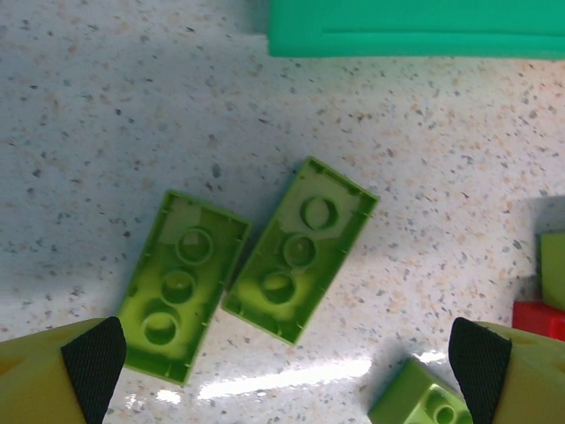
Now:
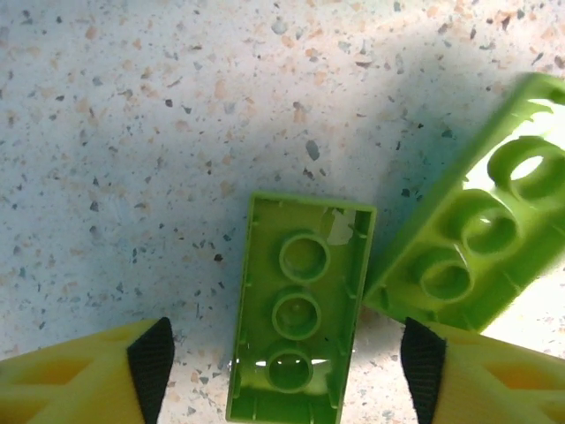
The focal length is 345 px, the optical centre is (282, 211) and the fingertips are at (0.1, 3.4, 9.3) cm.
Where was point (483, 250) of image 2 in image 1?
[301, 264]
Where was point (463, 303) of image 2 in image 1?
[295, 304]
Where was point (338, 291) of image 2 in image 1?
[212, 276]
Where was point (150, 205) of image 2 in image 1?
[83, 182]
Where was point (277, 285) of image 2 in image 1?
[169, 261]
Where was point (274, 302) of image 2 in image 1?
[163, 273]
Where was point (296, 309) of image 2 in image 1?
[178, 283]
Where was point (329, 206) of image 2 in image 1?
[220, 213]
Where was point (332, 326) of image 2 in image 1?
[202, 303]
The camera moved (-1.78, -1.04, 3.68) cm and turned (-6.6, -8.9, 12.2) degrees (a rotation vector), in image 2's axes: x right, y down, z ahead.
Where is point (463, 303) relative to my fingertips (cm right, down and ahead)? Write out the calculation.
Same point in image 1: (295, 304)
Lens distortion: small
Corrected for the turn = (295, 304) rotated by (6.6, 8.9, -12.2) degrees = (363, 254)
Parallax in x = 363 - 463 = -100 px
Pixels from centre = 363 - 282 = 81 px
Depth = (focal length * move right - pixels from centre * move ahead) / parallax = (345 * (-1.78) - 81 * 3.68) / (-100) = (-614.1 - 298.08) / (-100) = -912.18 / (-100) = 9.1 cm
Right of the camera = (x - centre x) * depth / focal length = (463 - 282) * 9.1 / 345 = 4.8 cm
Down from the camera = (y - centre y) * depth / focal length = (303 - 211) * 9.1 / 345 = 2.4 cm
Offset = (right, down, depth) - fingertips = (4.8, 2.4, 9.1) - (0.1, 3.4, 9.3) = (4.7, -1.0, -0.2) cm
Is that point where the fingertips would close? maybe
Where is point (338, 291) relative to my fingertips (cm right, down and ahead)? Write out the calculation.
Same point in image 1: (212, 276)
Lens distortion: small
Corrected for the turn = (212, 276) rotated by (6.6, 8.9, -12.2) degrees = (277, 242)
Parallax in x = 277 - 338 = -61 px
Pixels from centre = 277 - 282 = -5 px
Depth = (focal length * move right - pixels from centre * move ahead) / parallax = (345 * (-1.78) - (-5) * 3.68) / (-61) = (-614.1 - (-18.4)) / (-61) = -595.7 / (-61) = 9.8 cm
Right of the camera = (x - centre x) * depth / focal length = (338 - 282) * 9.8 / 345 = 1.6 cm
Down from the camera = (y - centre y) * depth / focal length = (291 - 211) * 9.8 / 345 = 2.3 cm
Offset = (right, down, depth) - fingertips = (1.6, 2.3, 9.8) - (0.1, 3.4, 9.3) = (1.5, -1.1, 0.5) cm
Is that point where the fingertips would close? maybe
